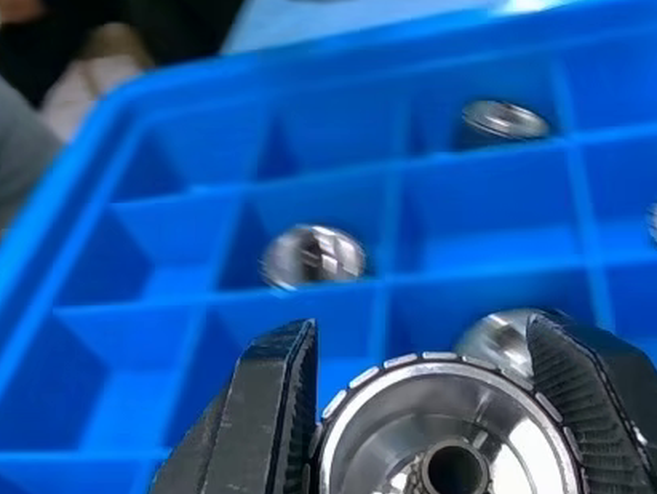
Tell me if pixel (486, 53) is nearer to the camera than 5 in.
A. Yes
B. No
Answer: B
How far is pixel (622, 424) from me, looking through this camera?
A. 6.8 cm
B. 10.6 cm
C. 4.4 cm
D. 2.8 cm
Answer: A
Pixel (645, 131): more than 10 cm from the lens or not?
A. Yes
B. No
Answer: A
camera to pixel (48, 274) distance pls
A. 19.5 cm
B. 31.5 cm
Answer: A
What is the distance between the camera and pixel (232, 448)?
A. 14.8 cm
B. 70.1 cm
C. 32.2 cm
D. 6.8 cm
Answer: D
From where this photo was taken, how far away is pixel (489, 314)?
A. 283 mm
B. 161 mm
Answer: B
